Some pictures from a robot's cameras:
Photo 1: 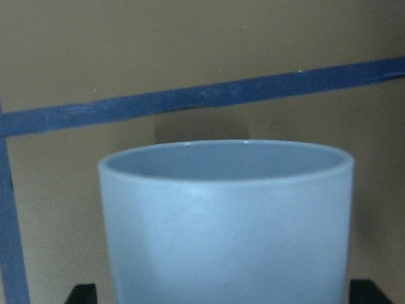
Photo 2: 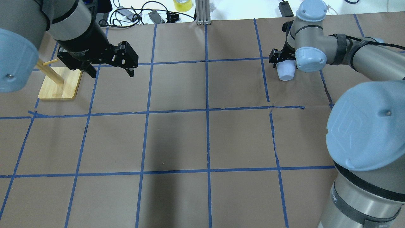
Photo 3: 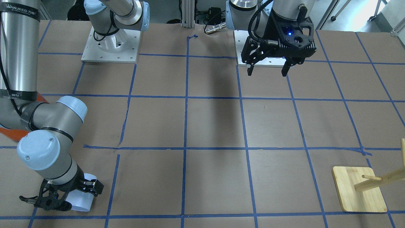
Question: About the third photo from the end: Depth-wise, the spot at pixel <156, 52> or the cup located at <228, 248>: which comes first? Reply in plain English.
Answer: Weighing the spot at pixel <156, 52> against the cup located at <228, 248> for camera distance, the nearer is the cup located at <228, 248>.

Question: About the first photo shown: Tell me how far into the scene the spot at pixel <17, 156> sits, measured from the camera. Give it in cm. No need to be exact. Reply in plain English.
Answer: The camera sees the spot at pixel <17, 156> at a depth of 17 cm.

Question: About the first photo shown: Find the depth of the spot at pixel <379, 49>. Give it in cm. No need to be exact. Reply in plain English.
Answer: The z-distance from the camera to the spot at pixel <379, 49> is 18 cm.

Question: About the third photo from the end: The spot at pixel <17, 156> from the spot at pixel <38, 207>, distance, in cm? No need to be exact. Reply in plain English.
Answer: Measured point to point, the spot at pixel <17, 156> and the spot at pixel <38, 207> are 2 cm apart.

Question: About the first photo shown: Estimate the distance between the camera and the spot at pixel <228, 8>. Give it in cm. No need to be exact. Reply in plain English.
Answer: The spot at pixel <228, 8> appears at a camera distance of 18 cm.

